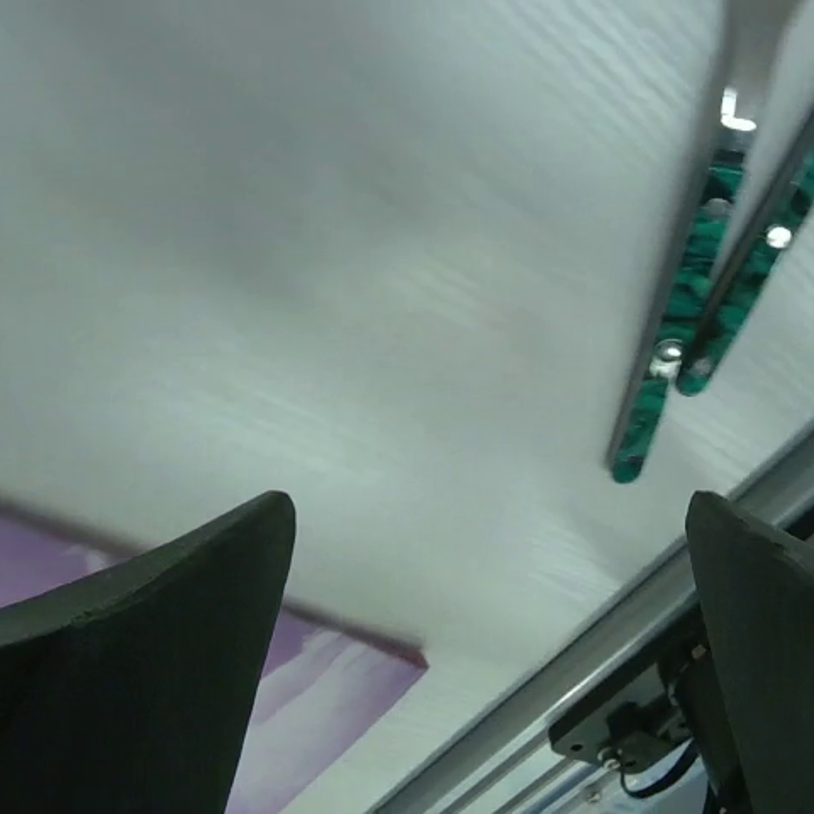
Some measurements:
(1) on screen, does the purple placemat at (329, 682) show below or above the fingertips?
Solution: Below
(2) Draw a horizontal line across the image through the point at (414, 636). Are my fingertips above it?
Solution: Yes
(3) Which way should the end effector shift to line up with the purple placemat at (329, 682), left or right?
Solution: Left
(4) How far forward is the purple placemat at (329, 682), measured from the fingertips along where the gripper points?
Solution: About 13 millimeters
